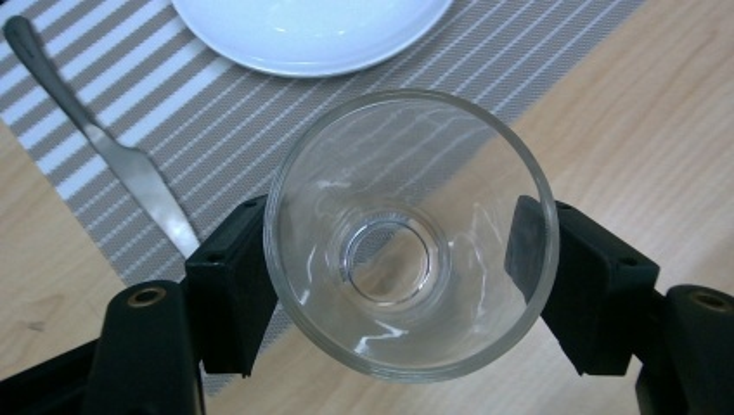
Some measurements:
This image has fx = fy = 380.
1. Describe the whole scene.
A black two-fingered gripper is positioned around a clear, empty glass seen from above. Beyond it, a white plate and a table knife rest on a grey and white striped placemat. The placemat lies on a light wood-grain surface.
2. Depth of the spot at pixel (679, 182) from the viewer?
221 millimeters
3. what's the real distance the silver table knife at (113, 156) to the spot at pixel (663, 52)
354 millimeters
4. How far away from the viewer does the spot at pixel (656, 313) sit?
68 millimeters
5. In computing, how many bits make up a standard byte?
Eight bits
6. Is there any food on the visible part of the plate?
No, the visible part of the plate is empty.
7. Along the viewing direction, how far away is the silver table knife at (113, 156)?
234 millimeters
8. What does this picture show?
It shows a clear glass between black gripper fingers above a table set with a striped placemat, a knife and a white plate.
